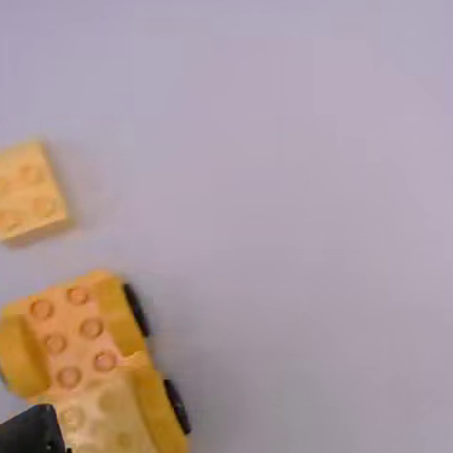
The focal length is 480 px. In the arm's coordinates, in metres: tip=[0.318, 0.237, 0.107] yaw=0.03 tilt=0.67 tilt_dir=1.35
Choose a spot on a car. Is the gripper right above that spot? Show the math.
Car: pixel (96, 383)
Where the gripper would land: (237, 381)
Error right in the image ≈ -0.061 m
Error up in the image ≈ 0.003 m
Image right, in the arm's axes = (cos(yaw), sin(yaw)) = (cos(0.03), sin(0.03)) = (1.000, 0.030)
Image up, in the arm's axes = (-sin(yaw), cos(yaw)) = (-0.030, 1.000)
Move = error right × image right + error up × image up = -0.061 × (1.000, 0.030) + 0.003 × (-0.030, 1.000) = (-0.061, 0.001) m
Target = tip + move = (0.318, 0.237) + (-0.061, 0.001) = (0.257, 0.238) m
Distance to move = √((-0.061)² + 0.001²) = 0.061 m
Lined up (within 0.02 m)? 0.061 ≥ 0.02, so no
